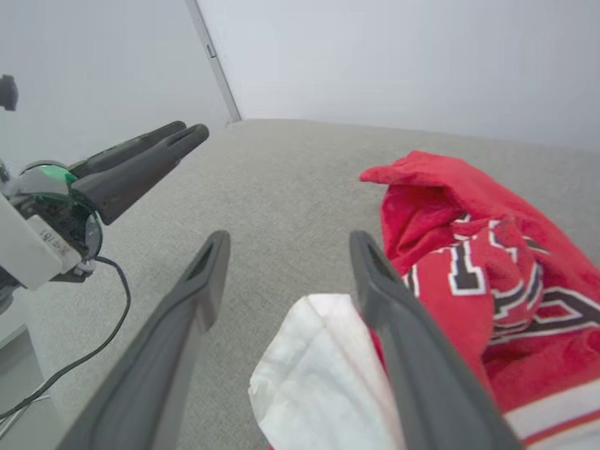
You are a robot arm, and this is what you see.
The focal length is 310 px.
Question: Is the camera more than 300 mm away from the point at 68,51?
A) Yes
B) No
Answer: A

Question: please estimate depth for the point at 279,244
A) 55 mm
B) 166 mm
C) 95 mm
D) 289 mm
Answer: D

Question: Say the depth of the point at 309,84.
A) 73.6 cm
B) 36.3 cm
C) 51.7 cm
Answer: A

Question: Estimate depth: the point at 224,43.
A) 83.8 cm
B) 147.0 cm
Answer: A

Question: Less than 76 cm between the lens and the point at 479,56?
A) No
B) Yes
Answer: B

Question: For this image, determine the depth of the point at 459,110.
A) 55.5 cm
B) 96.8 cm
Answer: A

